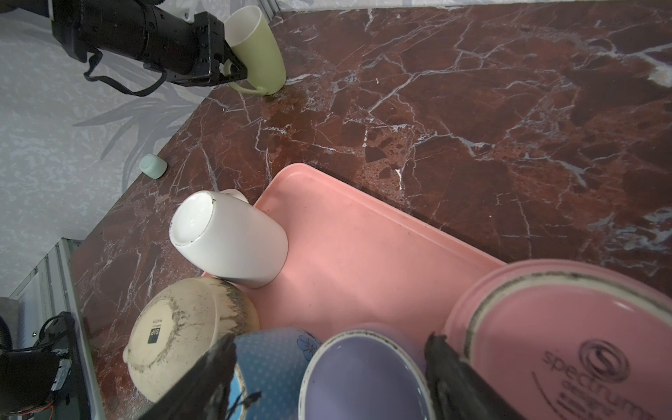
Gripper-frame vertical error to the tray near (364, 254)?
down 60 mm
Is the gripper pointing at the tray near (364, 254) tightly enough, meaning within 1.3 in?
no
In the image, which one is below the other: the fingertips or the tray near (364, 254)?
the fingertips
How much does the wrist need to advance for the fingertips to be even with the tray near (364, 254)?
140 mm
